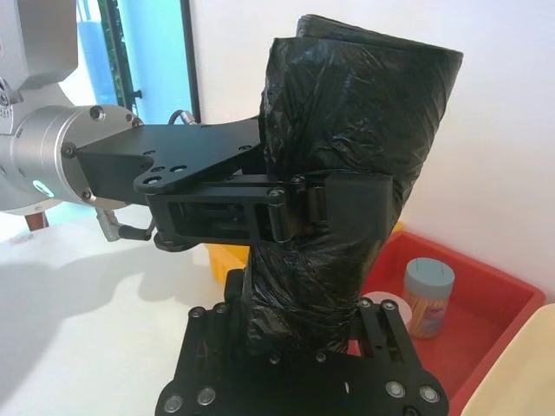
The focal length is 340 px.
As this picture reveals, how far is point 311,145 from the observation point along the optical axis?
0.313 feet

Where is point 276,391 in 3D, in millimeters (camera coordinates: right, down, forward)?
(-1, 56, 103)

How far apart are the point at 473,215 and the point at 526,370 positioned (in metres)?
0.167

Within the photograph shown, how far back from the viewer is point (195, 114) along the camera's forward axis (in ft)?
3.066

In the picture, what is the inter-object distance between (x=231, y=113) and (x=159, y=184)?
2.381 ft

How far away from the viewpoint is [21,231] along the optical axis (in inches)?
23.60

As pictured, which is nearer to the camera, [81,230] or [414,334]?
[414,334]

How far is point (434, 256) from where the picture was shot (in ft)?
1.397

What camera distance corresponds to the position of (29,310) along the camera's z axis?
442mm

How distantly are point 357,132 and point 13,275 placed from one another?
1.970ft

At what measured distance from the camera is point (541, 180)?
0.340 meters

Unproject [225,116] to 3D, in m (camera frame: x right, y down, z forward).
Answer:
(-0.129, -0.222, 0.825)

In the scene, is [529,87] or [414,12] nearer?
[529,87]

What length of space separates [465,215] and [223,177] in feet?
1.250

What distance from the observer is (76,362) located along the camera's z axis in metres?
0.373

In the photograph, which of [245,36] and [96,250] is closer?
[96,250]

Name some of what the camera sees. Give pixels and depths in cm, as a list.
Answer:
- garbage bag (355, 113): 8.7 cm

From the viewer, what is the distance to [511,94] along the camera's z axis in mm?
340
